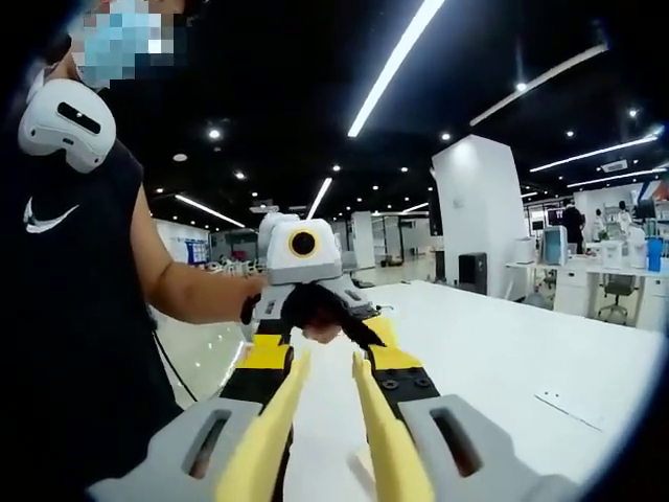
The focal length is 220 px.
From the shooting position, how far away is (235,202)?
17.672 feet

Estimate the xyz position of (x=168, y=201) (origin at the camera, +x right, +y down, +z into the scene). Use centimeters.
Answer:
(-403.9, -127.4, 430.3)

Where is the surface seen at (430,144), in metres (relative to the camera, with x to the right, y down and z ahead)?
(1.619, -1.773, 3.072)

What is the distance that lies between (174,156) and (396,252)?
5.714 metres

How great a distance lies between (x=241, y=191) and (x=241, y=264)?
2603mm

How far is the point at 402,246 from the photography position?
18.767 ft

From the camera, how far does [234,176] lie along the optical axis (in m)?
3.952

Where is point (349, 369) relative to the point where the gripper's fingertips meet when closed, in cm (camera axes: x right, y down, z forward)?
(4.6, 31.5, 50.3)

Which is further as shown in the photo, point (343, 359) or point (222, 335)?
point (222, 335)

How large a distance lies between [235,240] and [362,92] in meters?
5.775

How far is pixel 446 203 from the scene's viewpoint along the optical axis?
10.340 ft

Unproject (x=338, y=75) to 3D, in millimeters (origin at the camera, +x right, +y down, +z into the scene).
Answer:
(67, -1810, 1733)

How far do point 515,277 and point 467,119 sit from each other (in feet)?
7.516

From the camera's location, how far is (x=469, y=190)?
2608 millimetres

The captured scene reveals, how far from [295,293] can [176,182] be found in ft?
16.312

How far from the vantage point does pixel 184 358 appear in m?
2.241

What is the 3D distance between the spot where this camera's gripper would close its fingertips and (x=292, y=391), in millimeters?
63

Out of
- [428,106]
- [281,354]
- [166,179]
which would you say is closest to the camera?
[281,354]

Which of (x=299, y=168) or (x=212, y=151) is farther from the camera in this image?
(x=299, y=168)

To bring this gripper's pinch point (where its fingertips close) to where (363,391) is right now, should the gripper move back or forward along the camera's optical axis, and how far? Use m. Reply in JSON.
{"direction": "back", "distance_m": 0.055}

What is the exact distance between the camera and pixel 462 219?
9.278 ft

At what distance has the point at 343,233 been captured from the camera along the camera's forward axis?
6324mm

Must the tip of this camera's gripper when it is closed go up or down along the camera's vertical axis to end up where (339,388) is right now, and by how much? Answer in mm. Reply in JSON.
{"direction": "down", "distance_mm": 324}

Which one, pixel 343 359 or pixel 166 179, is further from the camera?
pixel 166 179

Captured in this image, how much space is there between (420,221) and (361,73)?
456.5 cm

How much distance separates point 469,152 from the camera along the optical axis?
8.020 ft

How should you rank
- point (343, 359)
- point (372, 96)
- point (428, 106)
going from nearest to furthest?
point (343, 359), point (372, 96), point (428, 106)
